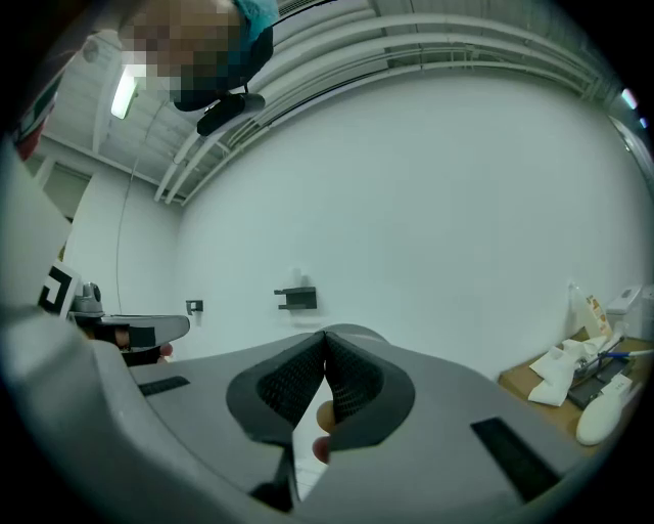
| pixel (410, 181) camera depth | 23.0 inches. |
| pixel (223, 316) vs pixel (364, 272) depth delta | 12.1 inches. |
| pixel (239, 186) compared to pixel (305, 172), nearer | Pixel (305, 172). |
| closest to lens, pixel (197, 287) or pixel (456, 165) | Pixel (456, 165). |
| true distance pixel (456, 165) to pixel (305, 172) | 31.1 inches. |
| pixel (410, 181) / pixel (197, 287) distance | 67.6 inches. |
